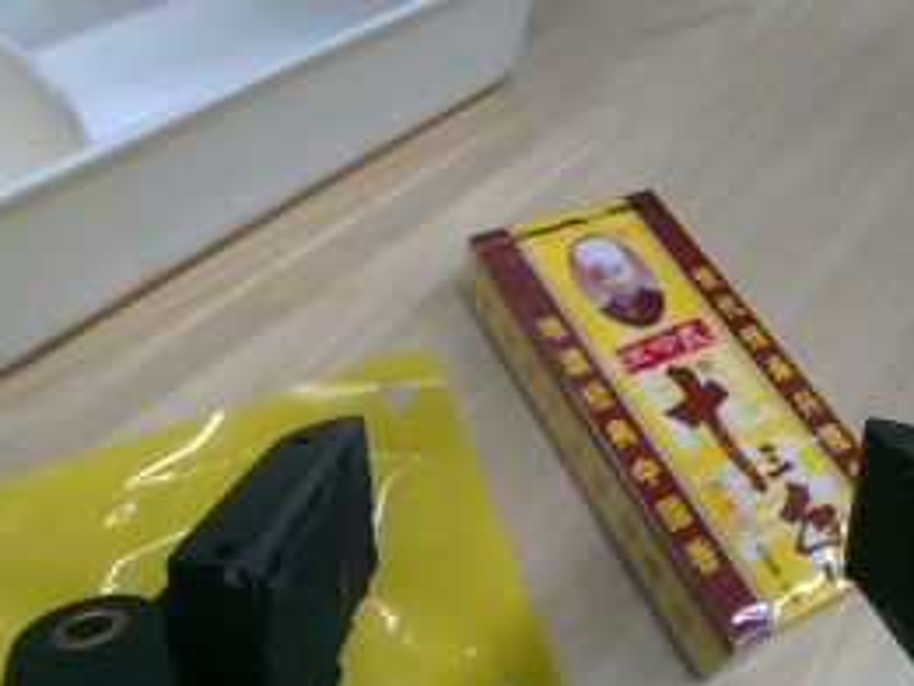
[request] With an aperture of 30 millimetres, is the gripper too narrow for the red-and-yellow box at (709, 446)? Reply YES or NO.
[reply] YES
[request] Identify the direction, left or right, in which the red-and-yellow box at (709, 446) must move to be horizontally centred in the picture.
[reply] left
